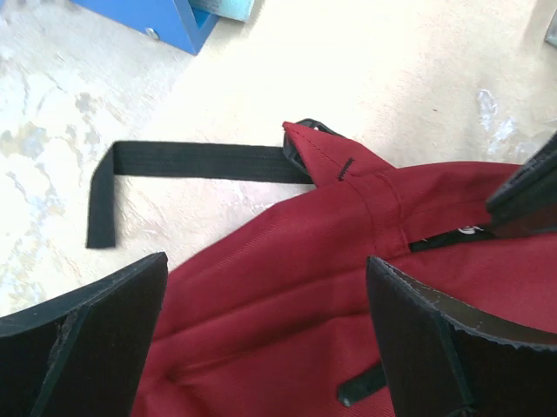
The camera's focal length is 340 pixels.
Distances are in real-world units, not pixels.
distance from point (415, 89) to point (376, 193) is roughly 11.1 centimeters
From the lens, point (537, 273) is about 18.2 centimeters away.
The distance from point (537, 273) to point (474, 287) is 3.4 centimeters.
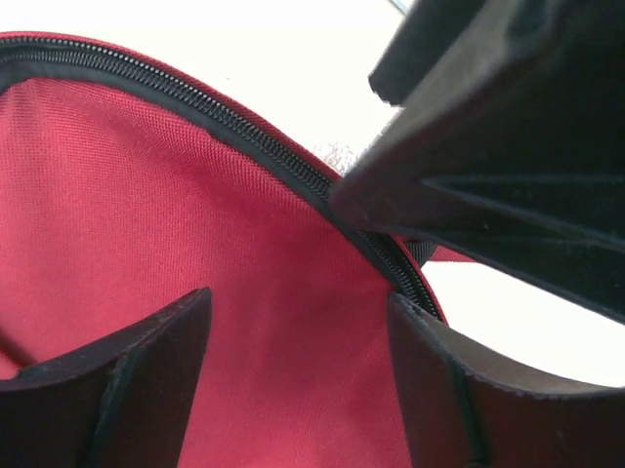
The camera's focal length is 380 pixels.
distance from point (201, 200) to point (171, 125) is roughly 3.2 centimeters
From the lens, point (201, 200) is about 15.6 centimeters away.
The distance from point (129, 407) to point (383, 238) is 9.3 centimeters.
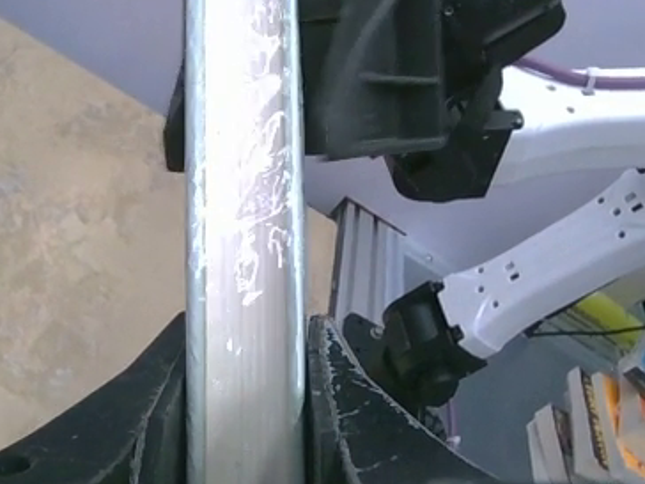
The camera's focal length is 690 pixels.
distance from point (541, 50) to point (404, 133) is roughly 54.4 centimeters
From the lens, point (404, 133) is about 23.7 centimeters away.
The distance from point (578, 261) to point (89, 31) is 57.0 centimeters.
